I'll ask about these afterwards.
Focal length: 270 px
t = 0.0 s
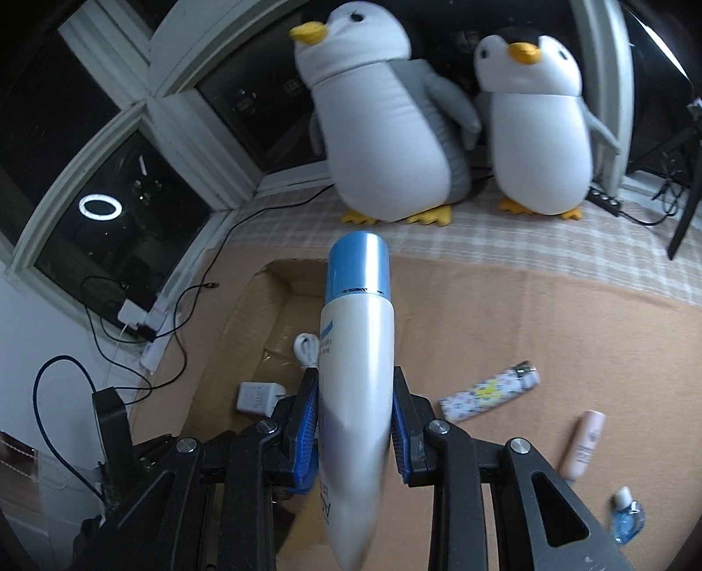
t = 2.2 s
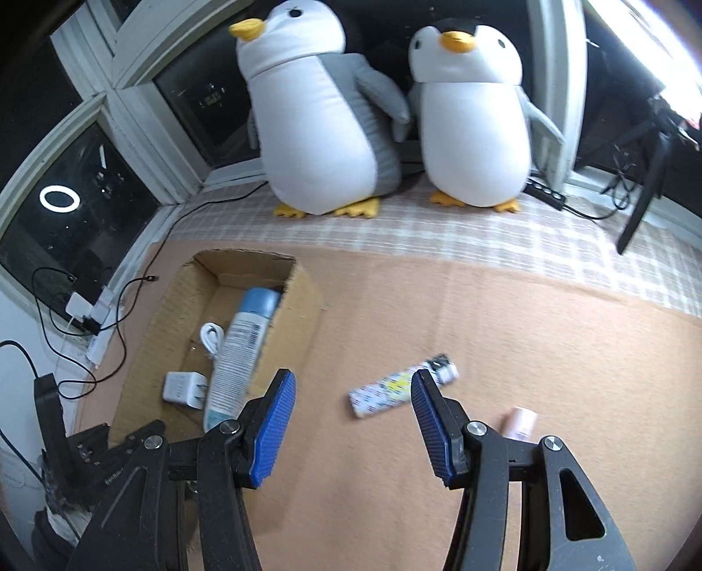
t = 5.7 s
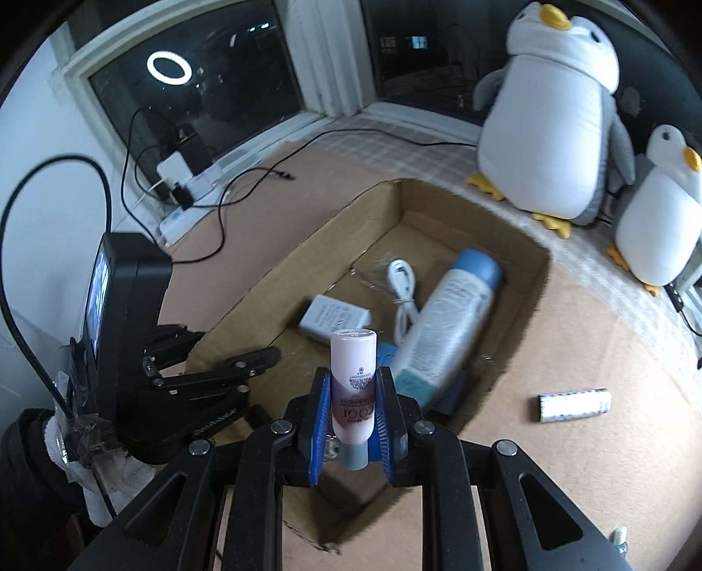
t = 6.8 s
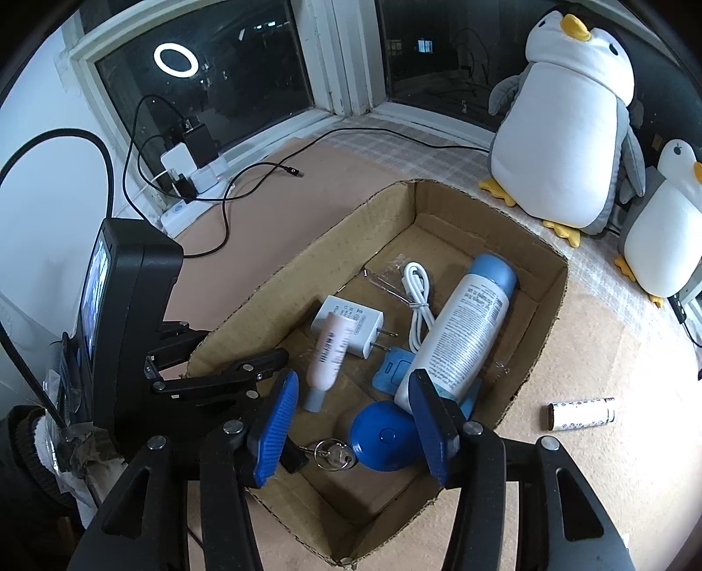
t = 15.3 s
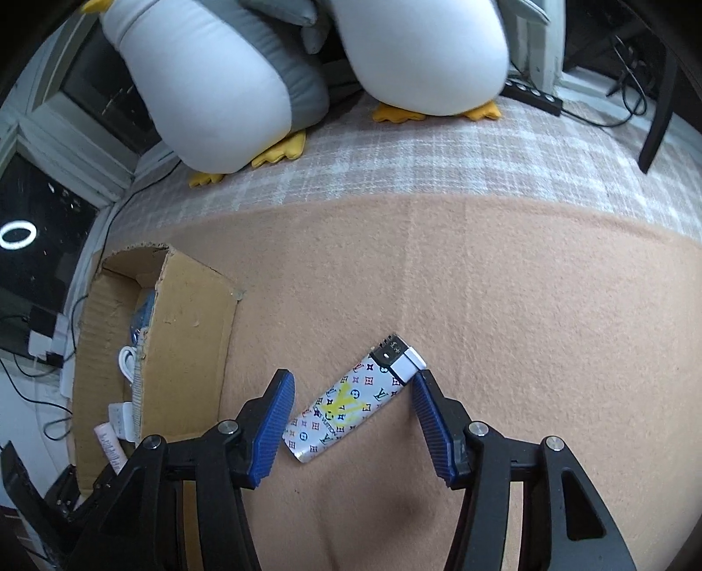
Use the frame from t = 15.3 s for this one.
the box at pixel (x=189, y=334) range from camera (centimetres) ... 12.9
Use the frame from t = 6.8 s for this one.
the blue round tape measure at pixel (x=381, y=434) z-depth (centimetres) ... 16.3
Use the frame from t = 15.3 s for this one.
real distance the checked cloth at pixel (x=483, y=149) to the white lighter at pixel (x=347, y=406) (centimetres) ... 18.5
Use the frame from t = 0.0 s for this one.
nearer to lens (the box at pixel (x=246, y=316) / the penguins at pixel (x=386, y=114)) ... penguins
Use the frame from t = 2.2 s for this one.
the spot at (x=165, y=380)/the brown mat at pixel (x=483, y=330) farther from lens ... spot at (x=165, y=380)
